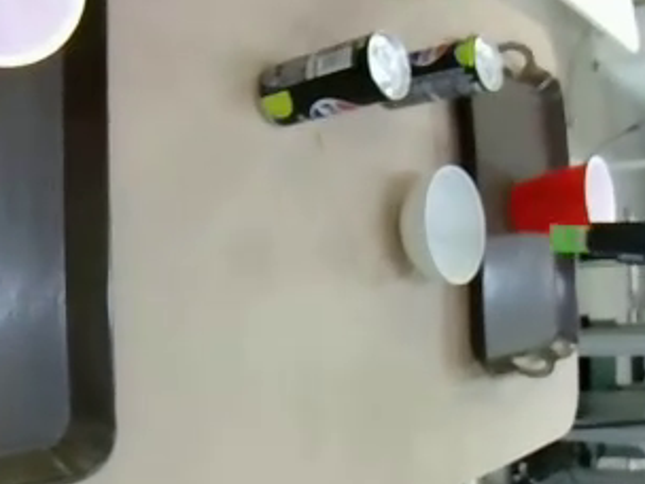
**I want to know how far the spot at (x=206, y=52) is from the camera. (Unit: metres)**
0.599 metres.

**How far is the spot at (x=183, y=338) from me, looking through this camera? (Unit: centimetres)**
55.5 centimetres.

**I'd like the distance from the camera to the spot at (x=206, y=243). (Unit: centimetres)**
58.1 centimetres.

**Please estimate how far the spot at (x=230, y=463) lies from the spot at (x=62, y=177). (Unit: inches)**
10.2 inches.

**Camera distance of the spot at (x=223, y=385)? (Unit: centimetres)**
58.4 centimetres.

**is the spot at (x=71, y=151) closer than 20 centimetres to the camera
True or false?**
False.

